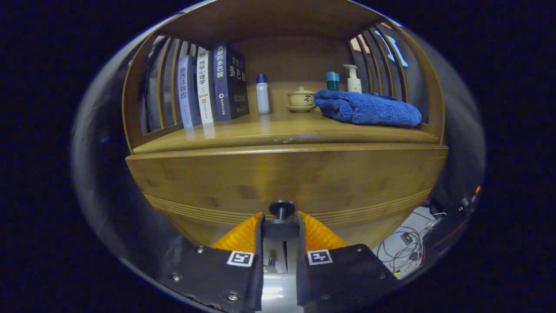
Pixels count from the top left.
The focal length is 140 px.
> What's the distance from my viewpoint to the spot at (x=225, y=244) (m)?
approximately 0.077 meters
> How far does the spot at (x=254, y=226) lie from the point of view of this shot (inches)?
approximately 4.3 inches
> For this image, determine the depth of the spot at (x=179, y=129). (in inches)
approximately 11.3 inches
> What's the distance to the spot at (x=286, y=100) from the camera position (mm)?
approximately 437 millimeters
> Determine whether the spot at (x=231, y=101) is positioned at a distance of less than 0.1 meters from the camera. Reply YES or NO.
NO
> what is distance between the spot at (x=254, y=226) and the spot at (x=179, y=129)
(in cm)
approximately 33.9 centimeters
